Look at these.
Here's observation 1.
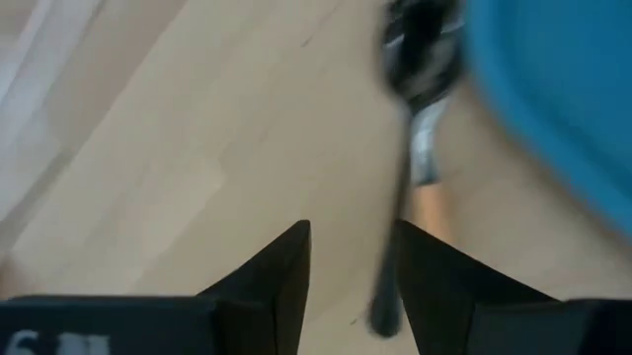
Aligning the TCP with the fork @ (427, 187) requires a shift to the right.
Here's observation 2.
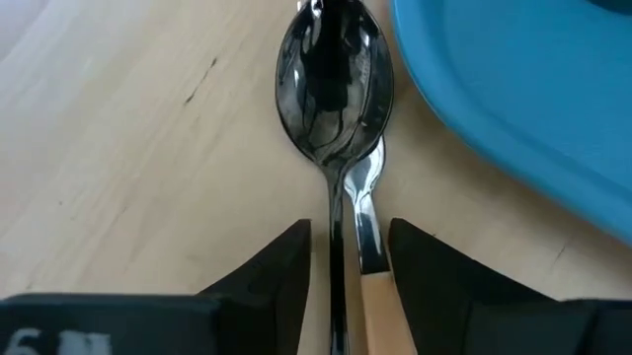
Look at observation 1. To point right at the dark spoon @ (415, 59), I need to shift 4 cm to the right and 6 cm up.
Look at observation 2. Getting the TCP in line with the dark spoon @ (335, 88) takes 0 cm to the left and 5 cm up.
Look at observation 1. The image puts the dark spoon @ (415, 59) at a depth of 15 cm.
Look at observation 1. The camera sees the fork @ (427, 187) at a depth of 16 cm.
